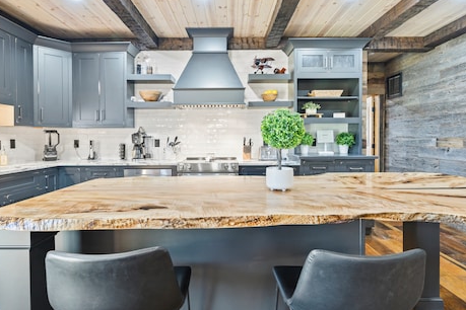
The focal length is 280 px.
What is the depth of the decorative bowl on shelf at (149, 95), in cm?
411.3
